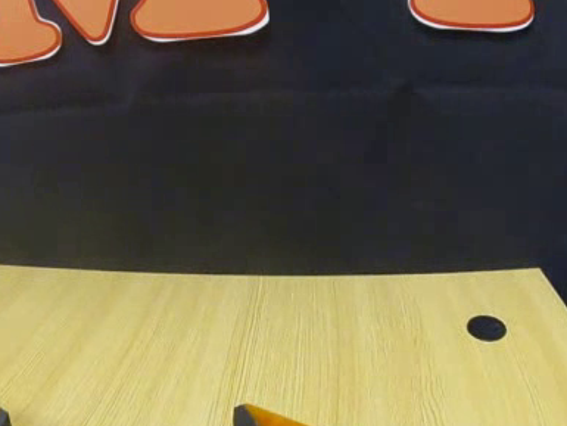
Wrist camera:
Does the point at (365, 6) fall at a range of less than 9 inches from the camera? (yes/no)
No
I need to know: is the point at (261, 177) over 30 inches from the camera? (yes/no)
No
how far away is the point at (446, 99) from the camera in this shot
~20.0 inches
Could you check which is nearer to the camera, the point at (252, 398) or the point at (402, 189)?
The point at (252, 398)
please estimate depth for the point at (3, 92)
~20.0 inches
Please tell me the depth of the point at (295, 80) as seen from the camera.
~19.8 inches
